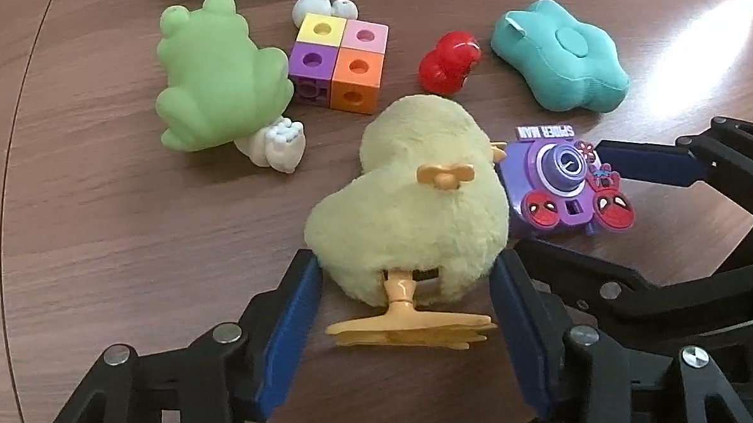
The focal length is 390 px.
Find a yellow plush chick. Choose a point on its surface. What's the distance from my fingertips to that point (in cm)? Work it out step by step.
Where the fingertips would meet: at (403, 259), depth ≈ 13.1 cm
Yellow plush chick: at (429, 204), depth ≈ 10.7 cm
Ahead = object depth - fingertip depth = 10.7 - 13.1 = -2.4 cm
Right of the fingertips ≈ 0.7 cm
Down from the fingertips ≈ -2.2 cm
Total distance = √(ahead² + right² + down²) = √((-2.4)² + 0.7² + (-2.2)²) = 3.3 cm
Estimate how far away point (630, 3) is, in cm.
28.7
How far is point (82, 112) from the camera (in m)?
0.141
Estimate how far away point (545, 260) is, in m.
0.130
